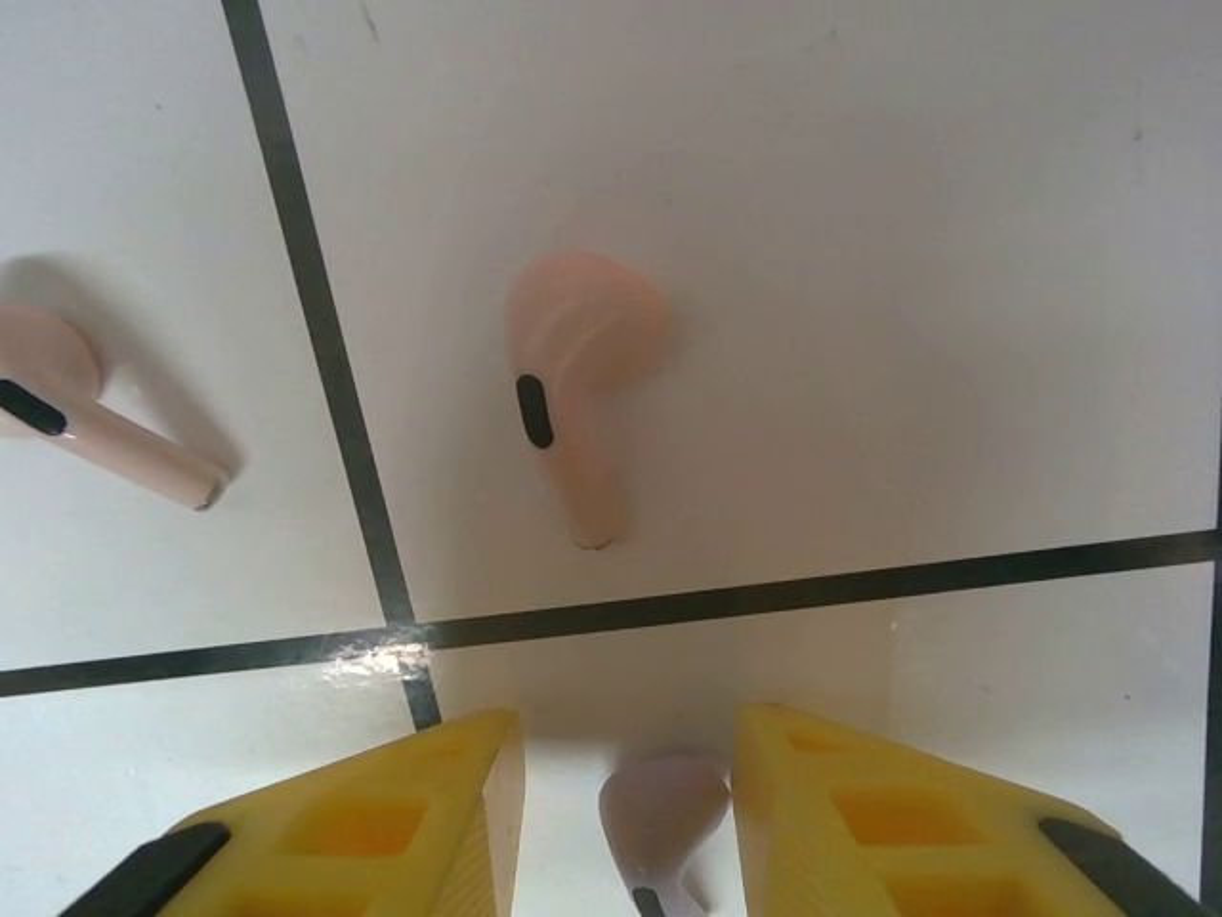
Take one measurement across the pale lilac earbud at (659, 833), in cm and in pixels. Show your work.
Actual span ≈ 1.4 cm
Edges: (604, 833), (715, 833)
Span in pixels = 715 - 604 = 111 px
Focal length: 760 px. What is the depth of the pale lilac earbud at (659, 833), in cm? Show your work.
Distance from the camera = focal length · actual span / span in pixels = 760 · 1.4 / 111 = 9.6 cm
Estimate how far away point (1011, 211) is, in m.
0.078
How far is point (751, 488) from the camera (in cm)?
8.8
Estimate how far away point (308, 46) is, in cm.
7.9
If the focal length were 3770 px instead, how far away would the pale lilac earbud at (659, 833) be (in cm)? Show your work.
Distance from the camera = focal length · actual span / span in pixels = 3770 · 1.4 / 111 = 47.5 cm
